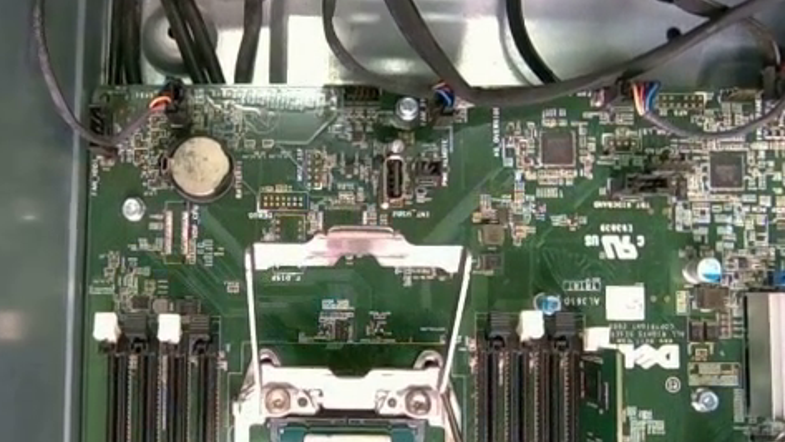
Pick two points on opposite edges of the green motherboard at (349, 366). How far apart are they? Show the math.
Physical size ≈ 22.6 cm
Edge pixels: (85, 363), (752, 373)
Apparent size = √((752 - 85)² + (373 - 363)²) = 667 px
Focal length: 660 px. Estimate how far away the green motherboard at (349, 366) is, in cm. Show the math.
Distance from the camera = focal length · physical size / apparent size = 660 · 22.6 / 667 = 22.4 cm
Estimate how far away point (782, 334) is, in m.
0.208
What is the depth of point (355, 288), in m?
0.225
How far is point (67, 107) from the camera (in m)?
0.197
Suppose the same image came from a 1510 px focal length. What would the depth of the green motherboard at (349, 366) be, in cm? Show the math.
Distance from the camera = focal length · physical size / apparent size = 1510 · 22.6 / 667 = 51.2 cm
